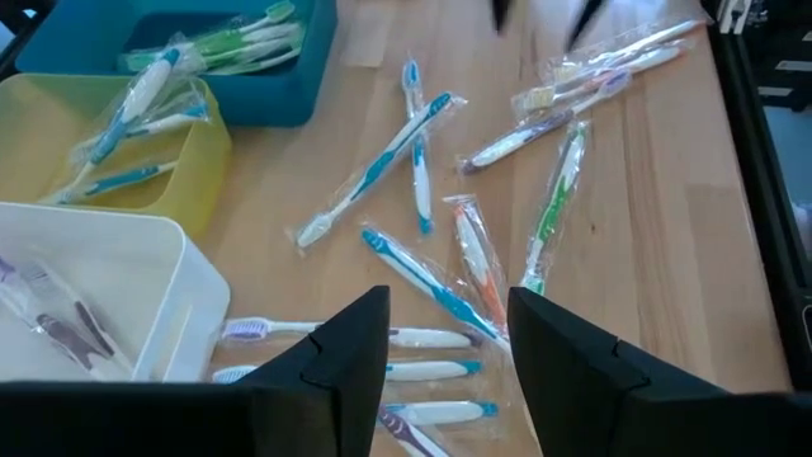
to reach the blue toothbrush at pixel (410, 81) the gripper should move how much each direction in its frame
11 millimetres left, 57 millimetres up, 323 millimetres forward.

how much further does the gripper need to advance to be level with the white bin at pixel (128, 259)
190 millimetres.

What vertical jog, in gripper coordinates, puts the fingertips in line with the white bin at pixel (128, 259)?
71 millimetres down.

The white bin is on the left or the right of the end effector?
Left.

